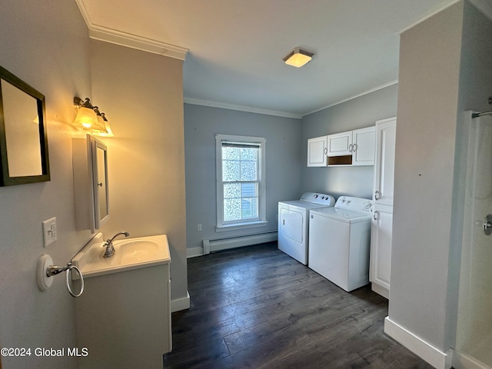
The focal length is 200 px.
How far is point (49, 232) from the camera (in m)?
0.983
